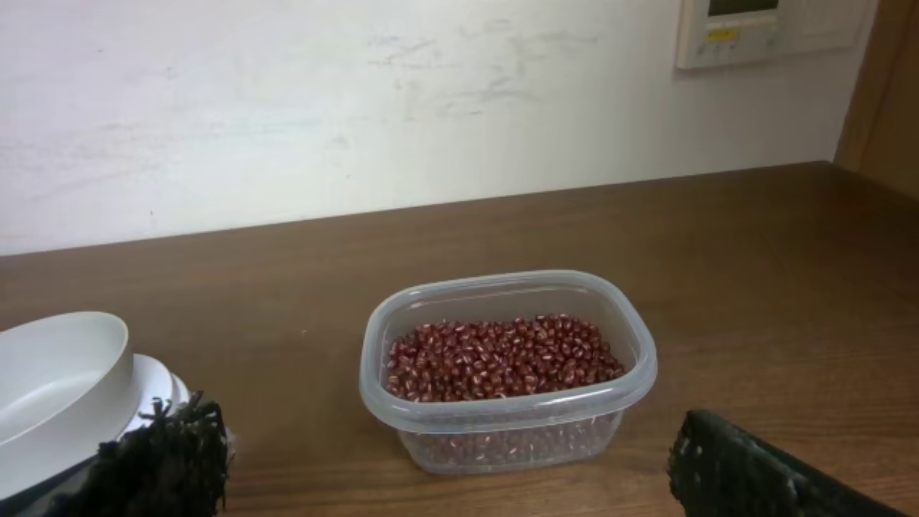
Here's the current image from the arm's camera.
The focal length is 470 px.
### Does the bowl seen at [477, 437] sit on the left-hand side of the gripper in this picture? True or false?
False.

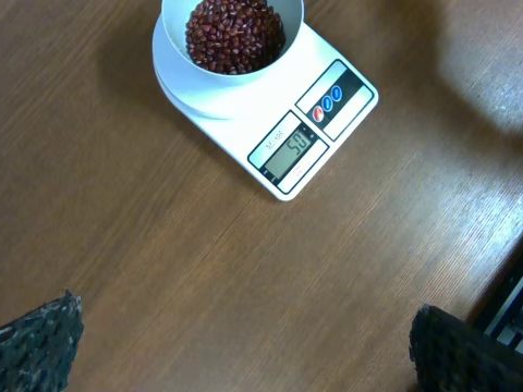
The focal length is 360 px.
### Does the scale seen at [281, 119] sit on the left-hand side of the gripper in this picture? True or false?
False.

